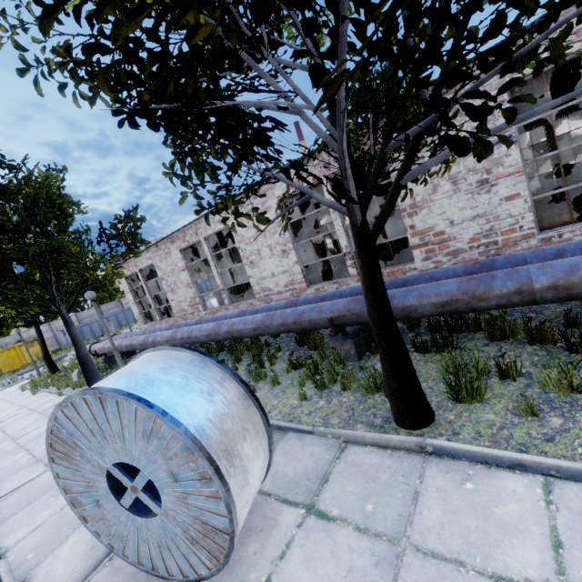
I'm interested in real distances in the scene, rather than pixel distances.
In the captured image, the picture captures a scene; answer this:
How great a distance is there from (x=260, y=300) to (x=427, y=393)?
26.9ft

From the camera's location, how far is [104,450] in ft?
8.62

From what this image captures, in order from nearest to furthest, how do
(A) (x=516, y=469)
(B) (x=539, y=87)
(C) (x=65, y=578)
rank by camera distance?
(A) (x=516, y=469) < (C) (x=65, y=578) < (B) (x=539, y=87)

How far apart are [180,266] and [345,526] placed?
517 inches

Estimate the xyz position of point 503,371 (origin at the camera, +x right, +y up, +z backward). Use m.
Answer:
(2.88, -1.09, -3.95)

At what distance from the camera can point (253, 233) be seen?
10.8m

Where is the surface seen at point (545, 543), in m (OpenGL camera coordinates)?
(1.87, -1.86, -2.14)

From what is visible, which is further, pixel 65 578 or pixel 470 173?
pixel 470 173

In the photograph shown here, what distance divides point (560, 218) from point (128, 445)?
15982 millimetres

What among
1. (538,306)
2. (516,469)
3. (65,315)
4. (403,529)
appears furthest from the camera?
(65,315)

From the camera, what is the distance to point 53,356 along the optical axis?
96.1 feet

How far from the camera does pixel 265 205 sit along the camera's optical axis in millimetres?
10125

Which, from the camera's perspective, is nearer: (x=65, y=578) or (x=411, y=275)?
(x=65, y=578)

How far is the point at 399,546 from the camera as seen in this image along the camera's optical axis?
2.45 metres

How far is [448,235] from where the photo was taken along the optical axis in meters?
7.30

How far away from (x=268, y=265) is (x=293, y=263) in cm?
114

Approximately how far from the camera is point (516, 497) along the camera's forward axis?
2504mm

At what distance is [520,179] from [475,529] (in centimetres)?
672

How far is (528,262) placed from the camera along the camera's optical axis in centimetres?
475

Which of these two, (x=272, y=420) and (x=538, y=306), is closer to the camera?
(x=272, y=420)

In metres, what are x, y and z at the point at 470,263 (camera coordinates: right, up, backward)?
(3.32, 0.51, -5.38)

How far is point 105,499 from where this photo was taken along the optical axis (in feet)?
9.32

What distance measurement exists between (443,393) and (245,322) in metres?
4.86
